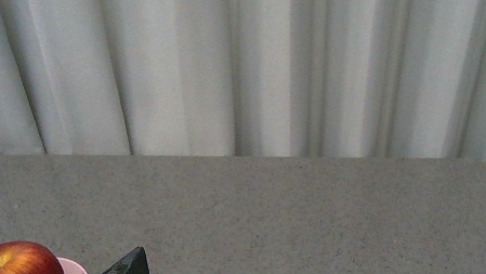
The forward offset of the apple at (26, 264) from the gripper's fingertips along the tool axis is 18.6 cm.
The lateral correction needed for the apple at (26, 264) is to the left.
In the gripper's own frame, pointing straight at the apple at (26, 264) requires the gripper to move down.
